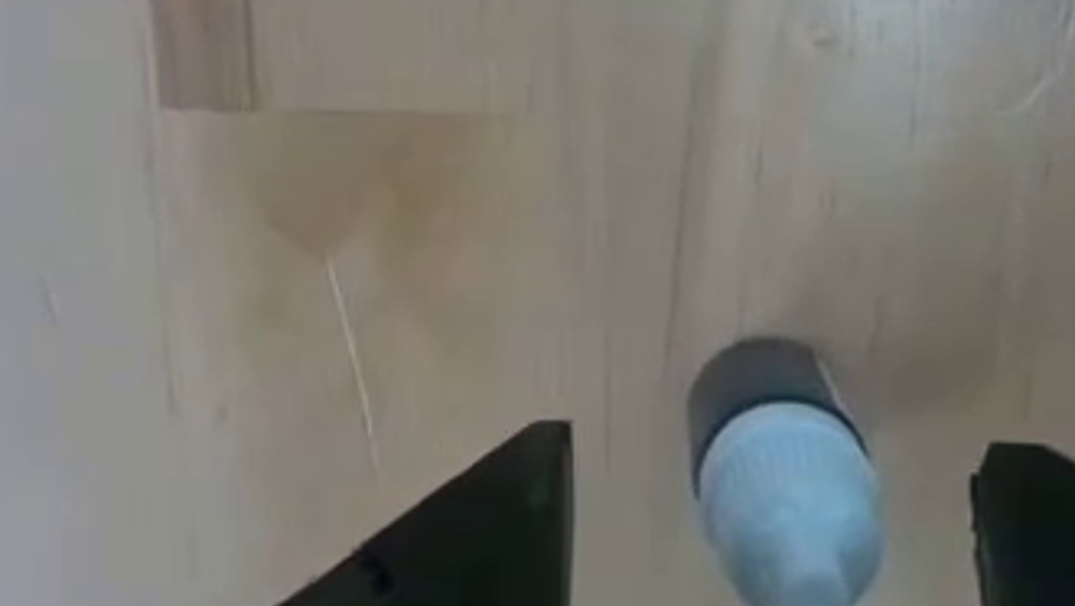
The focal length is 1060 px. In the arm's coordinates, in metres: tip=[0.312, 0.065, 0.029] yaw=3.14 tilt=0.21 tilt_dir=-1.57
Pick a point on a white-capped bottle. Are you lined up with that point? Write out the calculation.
White-capped bottle: pixel (786, 477)
Going straight down, the gripper lands at: (787, 474)
Error right in the picture ~ -0.001 m
Error up in the picture ~ 0.004 m
Picture right, in the arm's axes = (cos(yaw), sin(yaw)) = (cos(3.14), sin(3.14)) = (-1.000, 0.002)
Picture up, in the arm's axes = (-sin(yaw), cos(yaw)) = (-0.002, -1.000)
Move = error right * picture right + error up * picture up = -0.001 * (-1.000, 0.002) + 0.004 * (-0.002, -1.000) = (0.001, -0.004) m
Target = tip + move = (0.312, 0.065) + (0.001, -0.004) = (0.313, 0.061) m
Distance to move = sqrt(0.001**2 + (-0.004)**2) = 0.004 m
Lined up (within 0.02 m)? 0.004 < 0.02, so yes
